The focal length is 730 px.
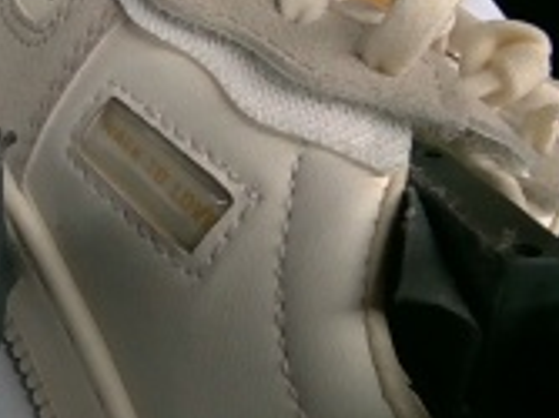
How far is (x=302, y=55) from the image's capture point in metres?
0.091

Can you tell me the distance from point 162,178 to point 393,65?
0.105 ft

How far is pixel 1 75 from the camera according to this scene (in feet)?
0.320

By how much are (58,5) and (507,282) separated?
67mm

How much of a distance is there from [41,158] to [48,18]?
2.1 cm

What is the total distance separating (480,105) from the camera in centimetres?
10.2

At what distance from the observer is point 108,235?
0.090 meters

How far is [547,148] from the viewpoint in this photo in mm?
118

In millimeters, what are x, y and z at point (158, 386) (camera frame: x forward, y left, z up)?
(87, 14, -21)

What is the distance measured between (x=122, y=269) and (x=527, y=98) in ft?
0.205

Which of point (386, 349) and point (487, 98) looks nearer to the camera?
point (386, 349)

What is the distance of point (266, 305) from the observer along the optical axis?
0.274 feet

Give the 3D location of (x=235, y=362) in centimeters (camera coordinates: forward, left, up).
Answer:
(8.4, 0.5, -1.7)

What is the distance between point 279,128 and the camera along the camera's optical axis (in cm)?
8.9

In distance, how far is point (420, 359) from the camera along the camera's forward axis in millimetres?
81

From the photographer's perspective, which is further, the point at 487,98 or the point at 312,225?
the point at 487,98

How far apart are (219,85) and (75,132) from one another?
0.020m

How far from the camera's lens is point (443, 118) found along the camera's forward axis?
0.094m

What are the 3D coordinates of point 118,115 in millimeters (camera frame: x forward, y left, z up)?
(90, 20, 12)
